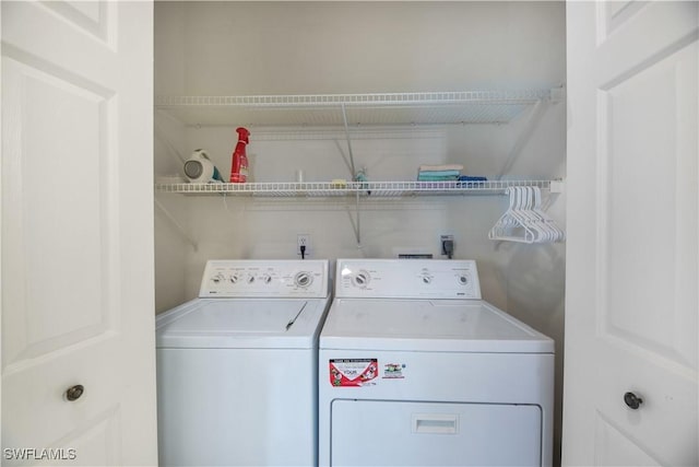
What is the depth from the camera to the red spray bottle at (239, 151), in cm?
145.2
